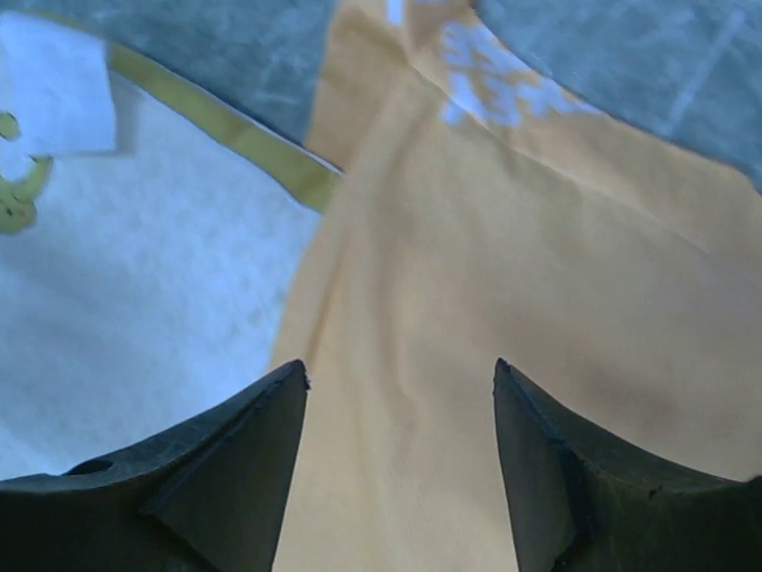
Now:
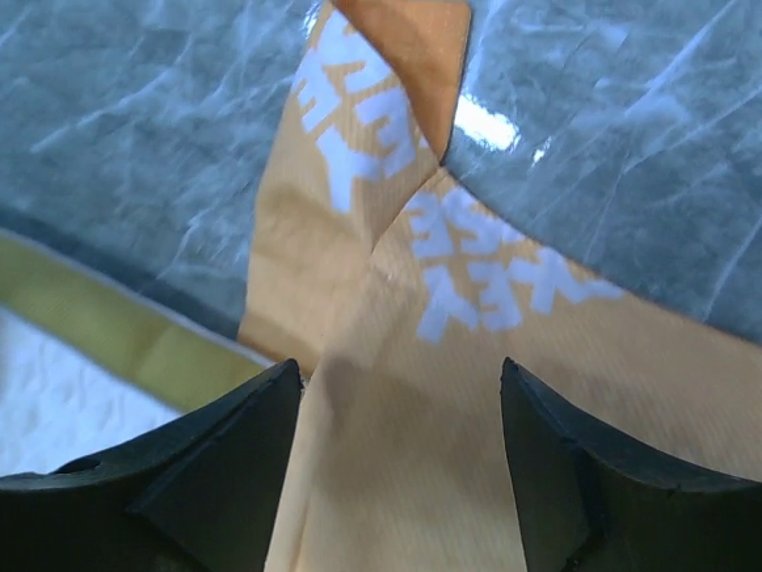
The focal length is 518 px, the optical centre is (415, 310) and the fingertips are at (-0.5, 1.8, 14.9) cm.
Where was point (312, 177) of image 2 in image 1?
[373, 6]
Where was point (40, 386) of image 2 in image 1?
[162, 144]
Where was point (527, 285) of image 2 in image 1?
[528, 100]
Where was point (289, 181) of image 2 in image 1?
[355, 5]
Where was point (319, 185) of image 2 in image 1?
[378, 4]
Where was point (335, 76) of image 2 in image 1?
out of view
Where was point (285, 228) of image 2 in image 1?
[347, 55]
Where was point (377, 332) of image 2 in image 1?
[411, 114]
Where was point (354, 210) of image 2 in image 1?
[403, 22]
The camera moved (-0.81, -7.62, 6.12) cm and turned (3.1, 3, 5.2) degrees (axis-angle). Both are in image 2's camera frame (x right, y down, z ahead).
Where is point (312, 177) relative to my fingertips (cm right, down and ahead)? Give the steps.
Same point in image 1: (373, 6)
Lens distortion: small
Corrected for the turn = (373, 6) rotated by (-3.1, -3, -5.2) degrees = (322, 47)
Shift in y = 47 - 177 = -130 px
Pixels from centre = 47 - 310 = -263 px
Depth = (focal length × move down - pixels from centre × move ahead) / shift = (518 × (-7.62) - (-263) × 6.12) / (-130) = (-3947.16 - (-1609.56)) / (-130) = -2337.6 / (-130) = 18.0 cm
Right of the camera = (x - centre x) × depth / focal length = (312 - 415) × 18.0 / 518 = -3.6 cm
Down from the camera = (y - centre y) × depth / focal length = (177 - 310) × 18.0 / 518 = -4.6 cm
Offset = (right, down, depth) - fingertips = (-3.6, -4.6, 18.0) - (-0.5, 1.8, 14.9) = (-3.1, -6.4, 3.1) cm
Would closing now pinch that exact spot? no
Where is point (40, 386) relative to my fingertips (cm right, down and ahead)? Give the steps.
Same point in image 1: (162, 144)
Lens distortion: small
Corrected for the turn = (162, 144) rotated by (-3.1, -3, -5.2) degrees = (118, 195)
Shift in y = 195 - 386 = -191 px
Pixels from centre = 195 - 310 = -115 px
Depth = (focal length × move down - pixels from centre × move ahead) / shift = (518 × (-7.62) - (-115) × 6.12) / (-191) = (-3947.16 - (-703.8)) / (-191) = -3243.36 / (-191) = 17.0 cm
Right of the camera ≈ -12.5 cm
Down from the camera ≈ 2.5 cm
Offset = (right, down, depth) - fingertips = (-12.5, 2.5, 17.0) - (-0.5, 1.8, 14.9) = (-12.0, 0.7, 2.1) cm
Would closing now pinch that exact spot? no
